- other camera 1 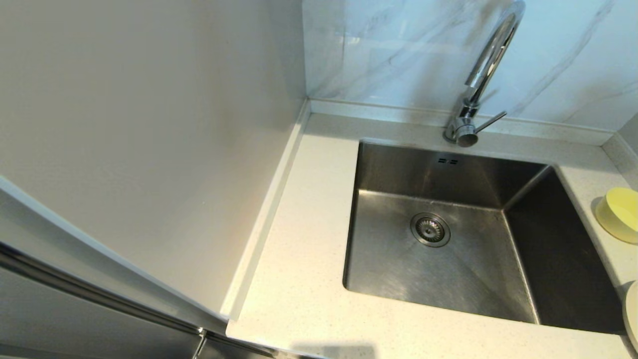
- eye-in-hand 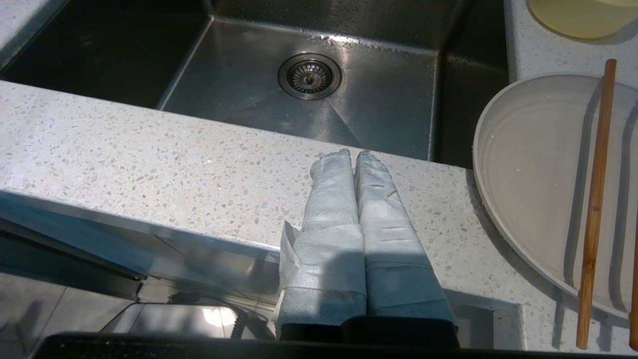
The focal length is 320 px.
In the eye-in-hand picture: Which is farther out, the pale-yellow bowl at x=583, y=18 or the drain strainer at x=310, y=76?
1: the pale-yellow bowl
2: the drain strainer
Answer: 2
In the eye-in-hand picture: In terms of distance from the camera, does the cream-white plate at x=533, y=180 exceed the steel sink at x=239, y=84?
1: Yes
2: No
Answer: 2
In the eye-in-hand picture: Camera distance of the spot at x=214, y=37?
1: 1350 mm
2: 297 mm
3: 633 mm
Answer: 3
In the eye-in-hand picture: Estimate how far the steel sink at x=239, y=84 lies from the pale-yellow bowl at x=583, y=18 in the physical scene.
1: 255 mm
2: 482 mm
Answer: 2
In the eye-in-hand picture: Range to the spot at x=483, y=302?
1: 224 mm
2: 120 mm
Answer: 1
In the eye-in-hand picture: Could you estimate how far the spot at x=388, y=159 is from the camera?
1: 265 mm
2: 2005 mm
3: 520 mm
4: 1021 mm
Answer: 1
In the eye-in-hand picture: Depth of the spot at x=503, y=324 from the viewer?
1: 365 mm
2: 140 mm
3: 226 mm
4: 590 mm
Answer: 3
